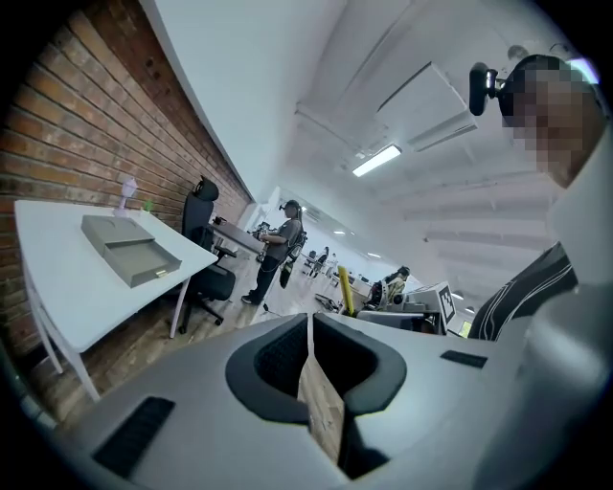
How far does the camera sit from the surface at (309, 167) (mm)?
Estimated at 3406 mm.
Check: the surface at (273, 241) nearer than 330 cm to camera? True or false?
true
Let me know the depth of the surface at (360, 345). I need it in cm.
6.6 cm, roughly.
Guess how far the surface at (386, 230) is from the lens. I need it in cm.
The surface at (386, 230) sits about 398.3 cm away.
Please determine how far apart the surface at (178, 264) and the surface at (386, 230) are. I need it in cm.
Looks like 456.9 cm.
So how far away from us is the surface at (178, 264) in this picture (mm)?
425 mm.
